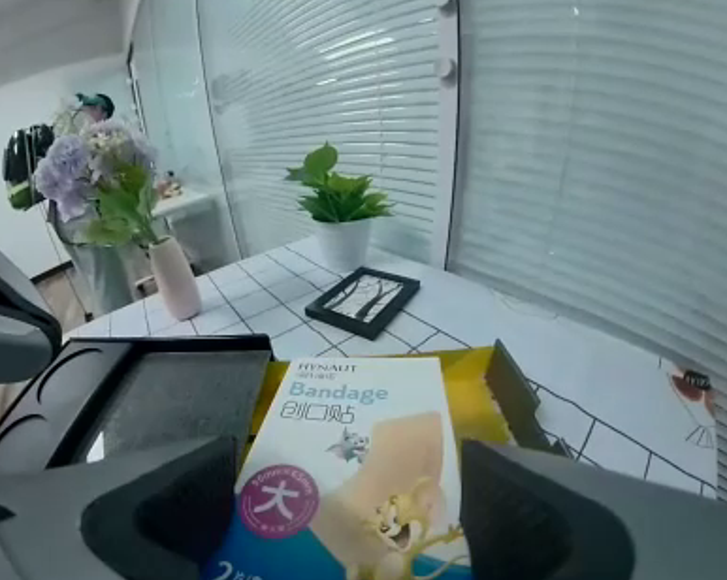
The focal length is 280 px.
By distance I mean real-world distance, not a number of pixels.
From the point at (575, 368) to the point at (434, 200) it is 35.2 cm.
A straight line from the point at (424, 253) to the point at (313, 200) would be 24.0 cm long.
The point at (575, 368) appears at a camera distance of 29.2 cm.
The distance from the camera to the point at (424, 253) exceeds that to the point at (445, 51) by 21.5 cm.
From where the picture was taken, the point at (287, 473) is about 9.0 cm away.
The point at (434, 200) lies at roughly 50.3 cm from the camera.
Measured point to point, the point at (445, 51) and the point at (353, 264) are 37.6 cm apart.
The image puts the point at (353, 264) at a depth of 51.7 cm.
